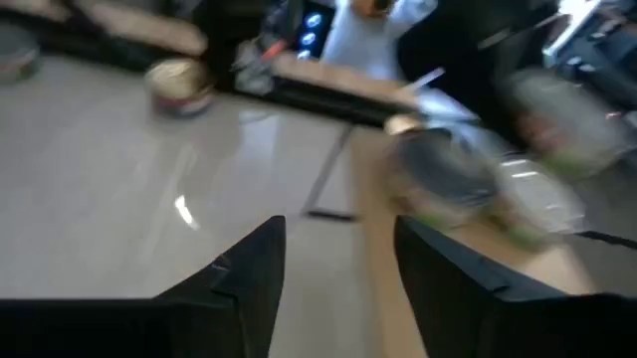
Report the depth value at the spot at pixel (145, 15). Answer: around 59.8 cm
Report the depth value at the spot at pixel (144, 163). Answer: around 39.6 cm
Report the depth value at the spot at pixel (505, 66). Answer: around 18.5 cm
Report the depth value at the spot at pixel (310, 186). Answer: around 45.3 cm
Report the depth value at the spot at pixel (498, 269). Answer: around 7.0 cm
